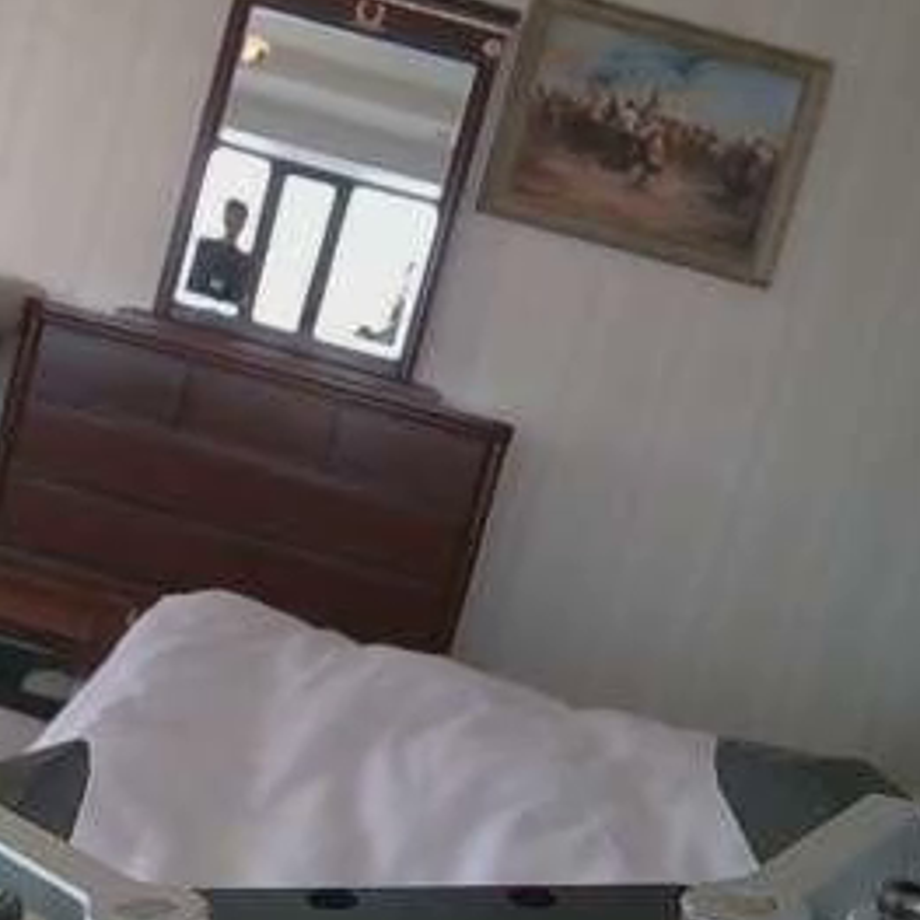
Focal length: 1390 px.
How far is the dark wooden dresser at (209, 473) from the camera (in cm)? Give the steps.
Real size ≈ 114.7 cm
Endpoints: (4, 422), (482, 542)
Apparent size = √((482 - 4)² + (542 - 422)²) = 493 px
Depth = focal length · real size / apparent size = 1390 · 114.7 / 493 = 323.4 cm
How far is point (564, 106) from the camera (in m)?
3.619
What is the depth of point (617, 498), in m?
3.732
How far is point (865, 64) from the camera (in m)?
3.621
